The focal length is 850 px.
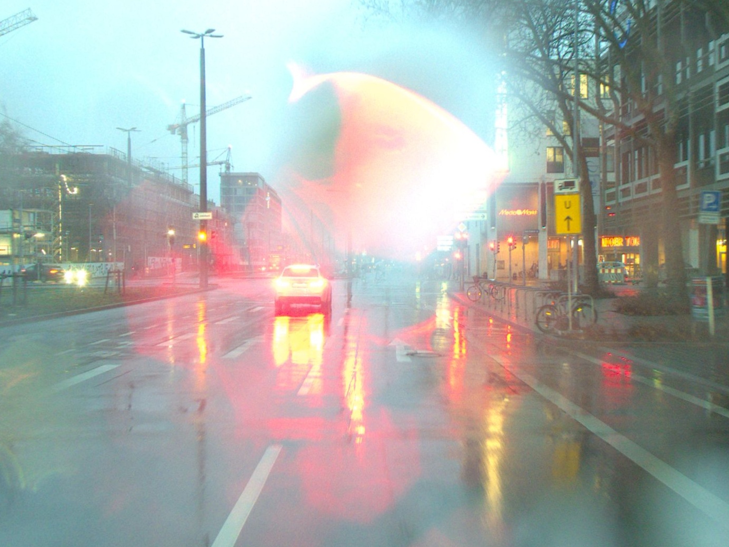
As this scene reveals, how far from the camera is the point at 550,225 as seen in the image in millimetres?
19729

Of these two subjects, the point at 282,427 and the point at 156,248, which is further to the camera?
the point at 156,248

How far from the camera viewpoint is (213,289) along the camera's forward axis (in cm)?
5107

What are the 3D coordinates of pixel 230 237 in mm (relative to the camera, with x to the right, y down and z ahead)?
(-7944, -2051, 51127)

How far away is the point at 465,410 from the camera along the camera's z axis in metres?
51.0

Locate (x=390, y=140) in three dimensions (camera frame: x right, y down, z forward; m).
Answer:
(1.54, -7.59, 50.79)

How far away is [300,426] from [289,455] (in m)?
1.33

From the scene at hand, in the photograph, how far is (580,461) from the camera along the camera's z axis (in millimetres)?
19586

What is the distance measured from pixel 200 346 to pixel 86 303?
20.0 m

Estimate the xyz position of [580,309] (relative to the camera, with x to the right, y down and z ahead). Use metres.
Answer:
(5.39, 0.85, 20.93)

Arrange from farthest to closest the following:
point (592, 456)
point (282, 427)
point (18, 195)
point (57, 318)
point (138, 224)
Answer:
point (138, 224) → point (18, 195) → point (57, 318) → point (592, 456) → point (282, 427)

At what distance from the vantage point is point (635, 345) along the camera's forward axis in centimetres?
1749

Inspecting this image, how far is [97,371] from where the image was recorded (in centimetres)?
1258

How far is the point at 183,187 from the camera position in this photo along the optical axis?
50561 millimetres

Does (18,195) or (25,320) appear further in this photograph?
(18,195)

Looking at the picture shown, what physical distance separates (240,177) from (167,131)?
484 cm

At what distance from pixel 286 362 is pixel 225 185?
23.9m

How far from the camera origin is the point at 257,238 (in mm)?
51383

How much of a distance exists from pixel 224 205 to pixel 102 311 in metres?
24.6

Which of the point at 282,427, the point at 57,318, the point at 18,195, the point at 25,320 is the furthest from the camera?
the point at 18,195

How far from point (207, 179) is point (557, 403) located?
35.1 meters

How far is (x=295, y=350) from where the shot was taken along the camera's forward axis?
1143 inches

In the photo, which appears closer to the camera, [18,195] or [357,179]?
[18,195]
